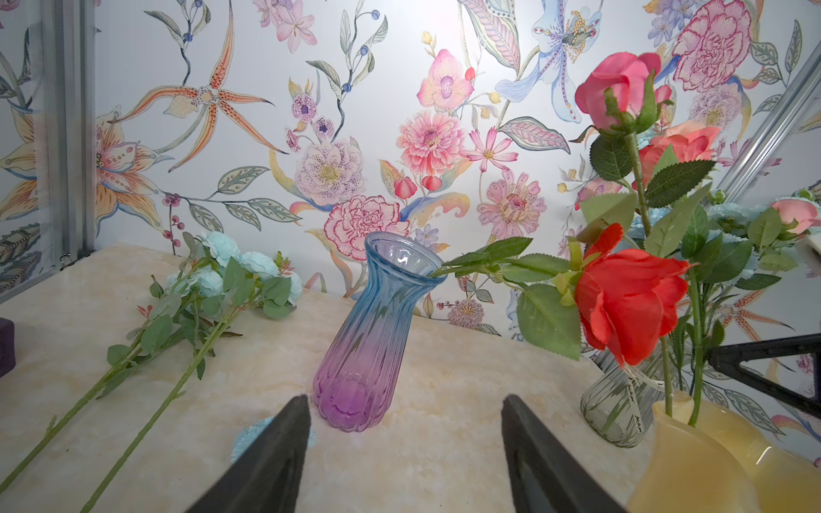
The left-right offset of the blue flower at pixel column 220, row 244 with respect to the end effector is 0.267 m to the left.
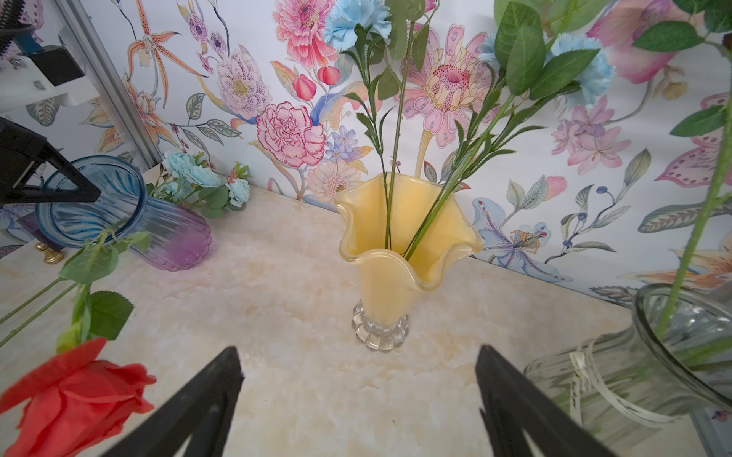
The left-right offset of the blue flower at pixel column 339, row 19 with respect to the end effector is 0.021 m to the left.
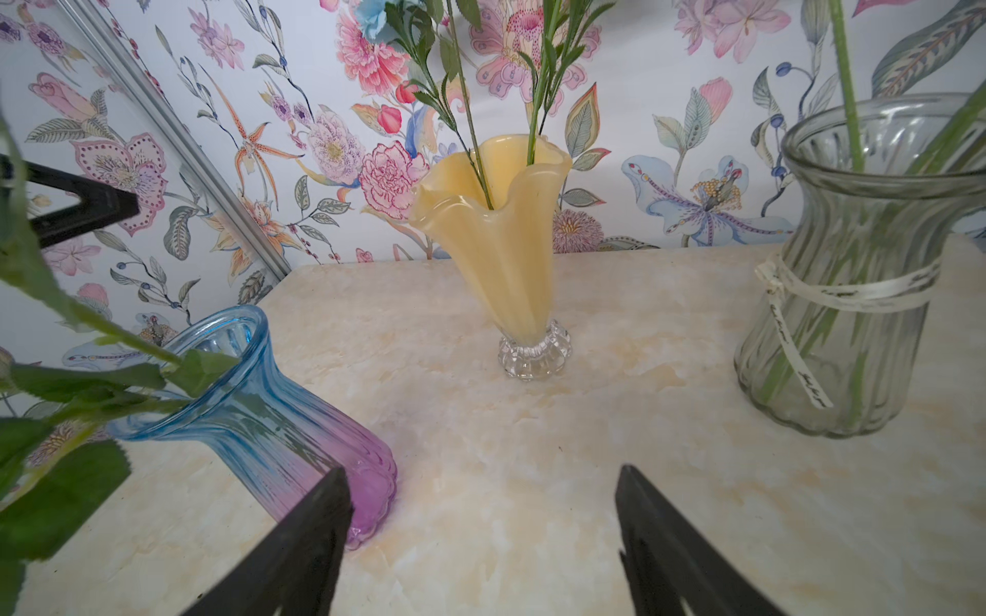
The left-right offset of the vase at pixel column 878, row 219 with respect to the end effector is 0.213 m to the right.
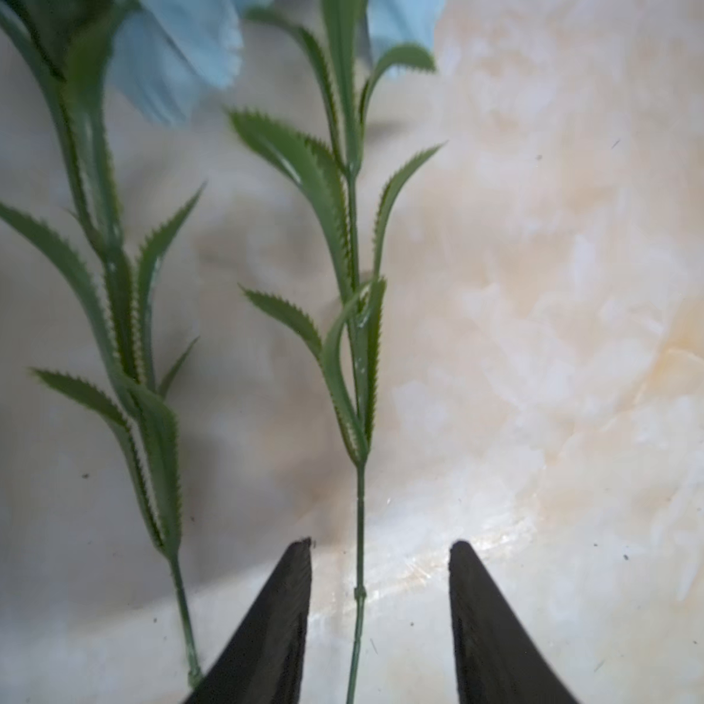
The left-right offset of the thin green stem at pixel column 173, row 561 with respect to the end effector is 0.058 m to the left.
